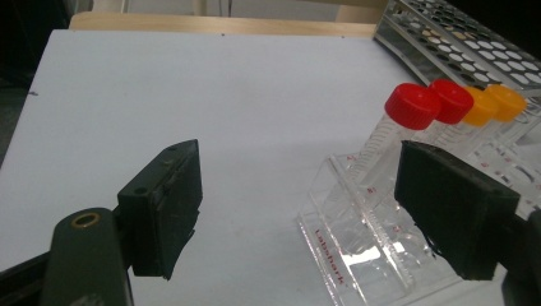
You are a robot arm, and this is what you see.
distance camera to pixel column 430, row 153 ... 87 mm
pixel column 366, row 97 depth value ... 348 mm
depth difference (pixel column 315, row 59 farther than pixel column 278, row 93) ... 70 mm
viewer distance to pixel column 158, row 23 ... 420 mm
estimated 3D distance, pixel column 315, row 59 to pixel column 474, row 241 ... 356 mm
